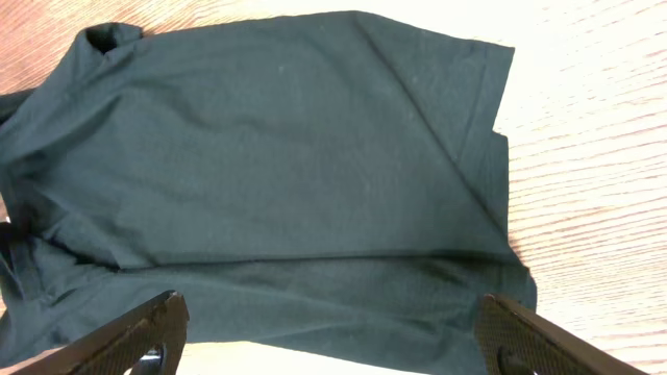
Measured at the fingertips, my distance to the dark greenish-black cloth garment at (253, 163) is 25.7cm.
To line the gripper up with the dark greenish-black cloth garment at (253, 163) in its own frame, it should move 7.7cm to the left and 4.7cm down.
